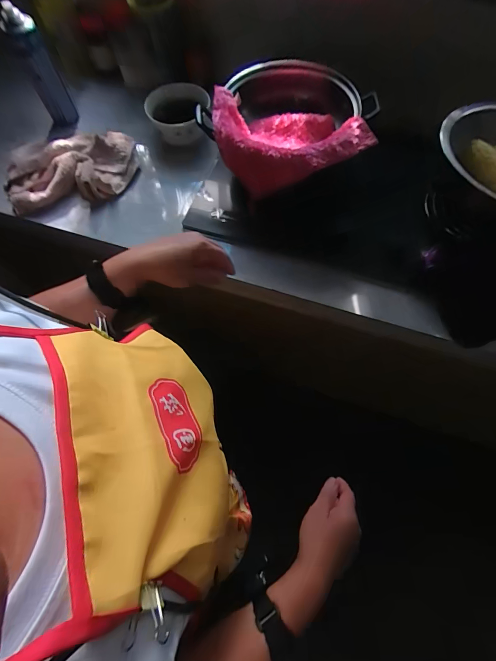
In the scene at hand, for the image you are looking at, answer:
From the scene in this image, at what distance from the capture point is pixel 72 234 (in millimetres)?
701

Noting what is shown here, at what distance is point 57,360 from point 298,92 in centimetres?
71.3

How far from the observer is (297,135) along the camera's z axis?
671mm

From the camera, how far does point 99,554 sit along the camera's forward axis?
175mm

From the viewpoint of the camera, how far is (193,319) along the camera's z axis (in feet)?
2.05

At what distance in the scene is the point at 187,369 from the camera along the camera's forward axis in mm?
337

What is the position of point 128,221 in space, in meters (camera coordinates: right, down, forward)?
(-0.263, -0.239, 0.719)

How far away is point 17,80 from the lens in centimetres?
76.7

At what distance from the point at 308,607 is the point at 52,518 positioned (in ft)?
1.06

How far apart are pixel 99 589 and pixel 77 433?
0.09m

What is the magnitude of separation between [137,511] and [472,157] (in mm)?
761

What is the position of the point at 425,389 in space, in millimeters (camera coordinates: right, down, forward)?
(402, 135, 720)

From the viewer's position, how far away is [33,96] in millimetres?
799

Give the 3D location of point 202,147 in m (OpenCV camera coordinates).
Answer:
(-0.104, -0.421, 0.755)

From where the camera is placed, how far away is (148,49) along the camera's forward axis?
0.84 m

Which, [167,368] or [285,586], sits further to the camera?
[285,586]

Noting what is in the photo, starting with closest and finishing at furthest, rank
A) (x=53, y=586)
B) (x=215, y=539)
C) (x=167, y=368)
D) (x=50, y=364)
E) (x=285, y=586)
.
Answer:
(x=53, y=586) → (x=50, y=364) → (x=215, y=539) → (x=167, y=368) → (x=285, y=586)

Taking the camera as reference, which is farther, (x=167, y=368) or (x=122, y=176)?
(x=122, y=176)

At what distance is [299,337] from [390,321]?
0.17 meters

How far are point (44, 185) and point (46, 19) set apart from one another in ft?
1.38

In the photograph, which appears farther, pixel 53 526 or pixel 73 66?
pixel 73 66

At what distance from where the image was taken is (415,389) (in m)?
0.74

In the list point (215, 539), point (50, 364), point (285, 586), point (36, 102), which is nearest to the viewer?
point (50, 364)
